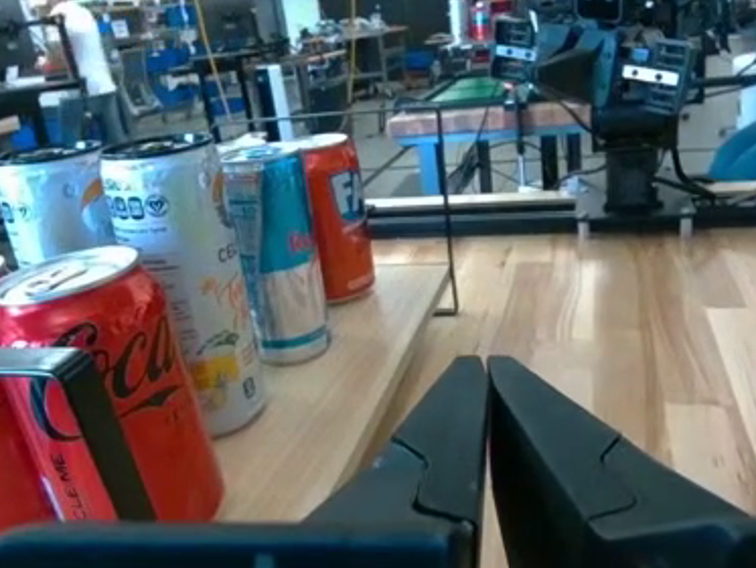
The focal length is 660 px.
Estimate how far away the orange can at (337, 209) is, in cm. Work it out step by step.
True size: about 12.3 cm
Edge pixels: (326, 135), (352, 298)
Size in pixels = sqrt((352 - 326)^2 + (298 - 135)^2) = 165 px
Distance from the camera = focal length * true size / size in pixels = 660 * 12.3 / 165 = 49.2 cm
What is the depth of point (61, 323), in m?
0.224
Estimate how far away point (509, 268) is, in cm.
66.9
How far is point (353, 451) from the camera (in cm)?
33.3
